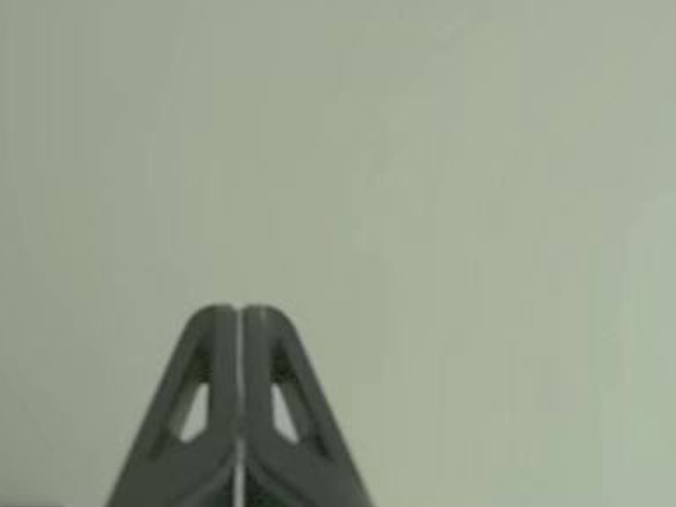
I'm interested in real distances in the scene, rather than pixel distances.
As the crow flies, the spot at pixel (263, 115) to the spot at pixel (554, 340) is 31.8 centimetres.
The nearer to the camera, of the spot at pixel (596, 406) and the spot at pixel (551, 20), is the spot at pixel (551, 20).
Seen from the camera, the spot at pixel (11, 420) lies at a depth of 78.6 centimetres.
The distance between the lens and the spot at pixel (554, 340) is 74.2 centimetres.
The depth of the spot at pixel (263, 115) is 60.9 centimetres.
